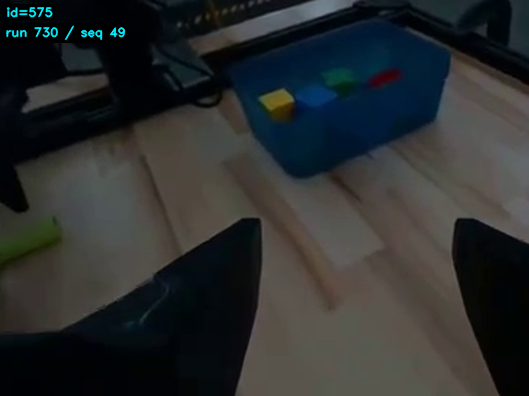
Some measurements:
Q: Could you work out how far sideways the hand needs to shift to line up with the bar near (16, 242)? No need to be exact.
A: 10 in left
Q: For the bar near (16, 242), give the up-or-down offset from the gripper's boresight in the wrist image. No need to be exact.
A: 6 in down
